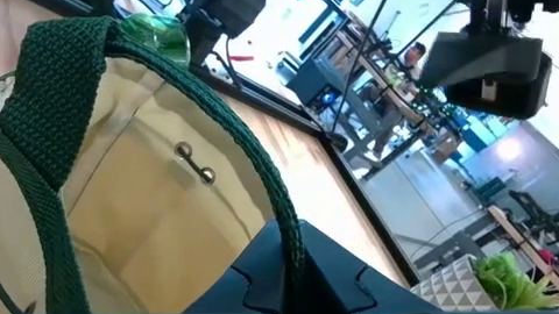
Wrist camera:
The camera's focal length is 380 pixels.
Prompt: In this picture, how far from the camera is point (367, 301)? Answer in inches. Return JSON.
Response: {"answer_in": 2.5}

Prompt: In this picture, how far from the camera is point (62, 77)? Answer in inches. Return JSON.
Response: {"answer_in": 3.9}

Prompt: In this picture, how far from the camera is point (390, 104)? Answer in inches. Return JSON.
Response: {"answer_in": 142.4}

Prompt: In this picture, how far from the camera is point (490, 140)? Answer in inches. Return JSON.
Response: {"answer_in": 162.3}

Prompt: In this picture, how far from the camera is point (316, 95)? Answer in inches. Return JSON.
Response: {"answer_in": 141.8}

